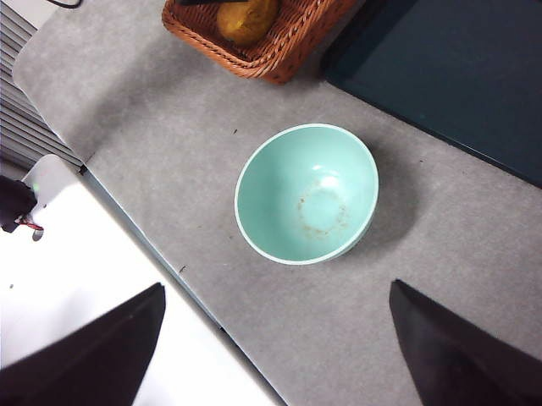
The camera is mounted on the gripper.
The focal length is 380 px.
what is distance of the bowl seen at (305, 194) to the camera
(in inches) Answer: 14.1 inches
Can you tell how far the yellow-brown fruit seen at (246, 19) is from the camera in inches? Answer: 16.3 inches
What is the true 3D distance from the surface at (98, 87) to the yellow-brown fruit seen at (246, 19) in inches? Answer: 10.2 inches
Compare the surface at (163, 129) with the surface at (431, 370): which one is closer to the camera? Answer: The surface at (431, 370)
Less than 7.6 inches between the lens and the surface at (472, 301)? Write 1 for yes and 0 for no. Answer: 0
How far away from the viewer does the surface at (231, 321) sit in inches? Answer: 13.7 inches
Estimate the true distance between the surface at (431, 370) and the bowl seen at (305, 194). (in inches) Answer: 10.5 inches
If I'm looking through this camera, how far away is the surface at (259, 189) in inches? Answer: 13.7 inches
